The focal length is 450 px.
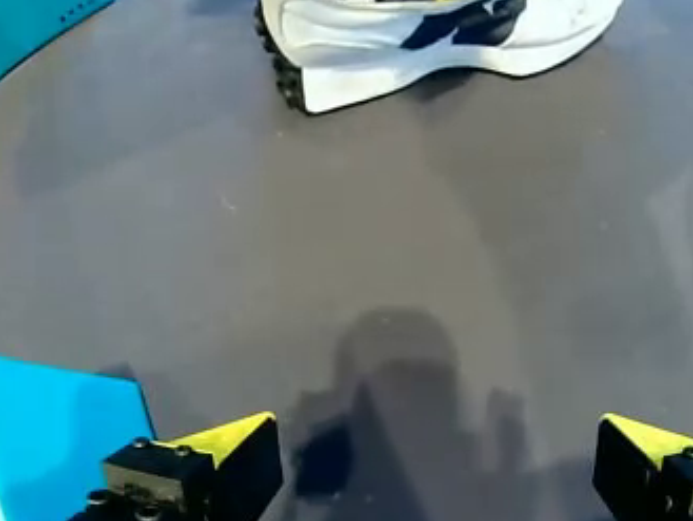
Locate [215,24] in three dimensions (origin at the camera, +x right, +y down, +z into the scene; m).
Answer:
(-0.128, -0.208, 0.352)

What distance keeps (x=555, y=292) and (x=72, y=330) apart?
33.5cm

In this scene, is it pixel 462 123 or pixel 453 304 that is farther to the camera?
pixel 462 123

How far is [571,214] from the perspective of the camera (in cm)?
26.0

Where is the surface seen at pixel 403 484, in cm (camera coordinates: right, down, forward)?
(2.7, 12.6, 22.8)

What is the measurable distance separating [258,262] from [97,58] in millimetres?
299

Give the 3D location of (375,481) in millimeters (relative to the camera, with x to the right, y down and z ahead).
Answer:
(12, 125, 230)

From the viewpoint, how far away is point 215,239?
0.940ft

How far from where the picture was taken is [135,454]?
0.249ft

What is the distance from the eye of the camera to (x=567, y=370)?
0.23 metres

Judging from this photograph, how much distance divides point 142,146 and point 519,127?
28.6cm

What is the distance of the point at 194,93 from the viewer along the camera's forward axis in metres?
0.33

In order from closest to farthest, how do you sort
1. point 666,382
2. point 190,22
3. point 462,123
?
point 666,382 < point 462,123 < point 190,22

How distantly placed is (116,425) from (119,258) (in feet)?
0.40

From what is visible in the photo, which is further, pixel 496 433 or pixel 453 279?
pixel 453 279

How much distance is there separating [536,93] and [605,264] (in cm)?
13.7

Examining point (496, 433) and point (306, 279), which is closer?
point (496, 433)

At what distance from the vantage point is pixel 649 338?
229mm

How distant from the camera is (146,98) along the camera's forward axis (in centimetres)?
33.6

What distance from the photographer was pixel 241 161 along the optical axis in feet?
0.99

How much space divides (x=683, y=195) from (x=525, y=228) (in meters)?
0.13

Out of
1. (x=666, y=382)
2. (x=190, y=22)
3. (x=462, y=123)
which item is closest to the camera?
(x=666, y=382)

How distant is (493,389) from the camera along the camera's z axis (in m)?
0.24
